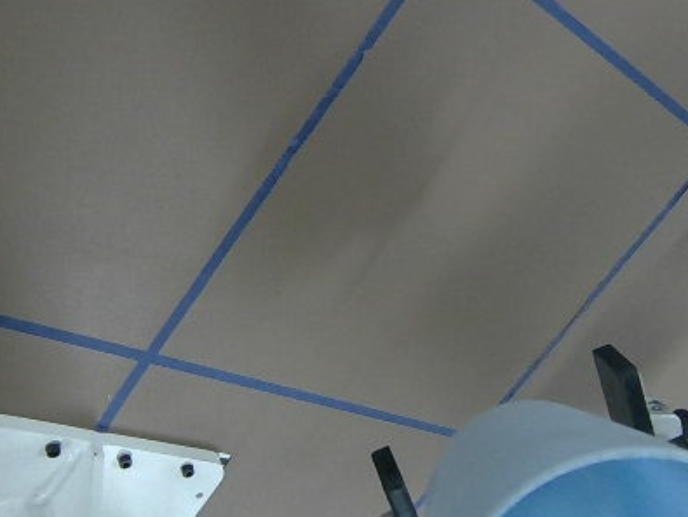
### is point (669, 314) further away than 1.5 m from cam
nope

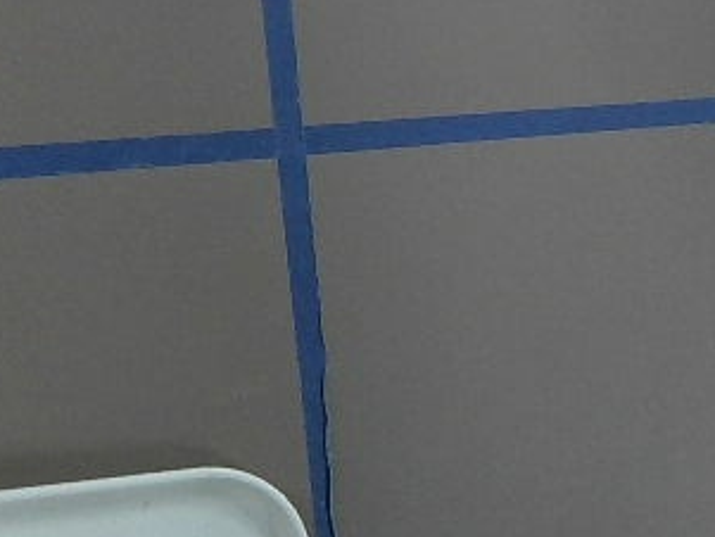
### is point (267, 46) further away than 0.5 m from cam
nope

